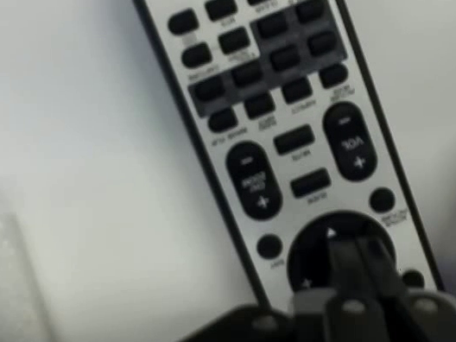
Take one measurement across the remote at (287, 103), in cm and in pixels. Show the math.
Real size: about 4.9 cm
Opposite edges: (194, 137), (366, 75)
Size in pixels = sqrt((366 - 194)^2 + (137 - 75)^2) = 183 px
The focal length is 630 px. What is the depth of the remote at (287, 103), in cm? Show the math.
Depth = focal length * real size / size in pixels = 630 * 4.9 / 183 = 16.9 cm
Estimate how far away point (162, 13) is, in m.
0.163
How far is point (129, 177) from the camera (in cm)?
18.6
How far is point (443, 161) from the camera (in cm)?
19.6
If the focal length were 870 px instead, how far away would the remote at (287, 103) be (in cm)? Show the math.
Depth = focal length * real size / size in pixels = 870 * 4.9 / 183 = 23.3 cm
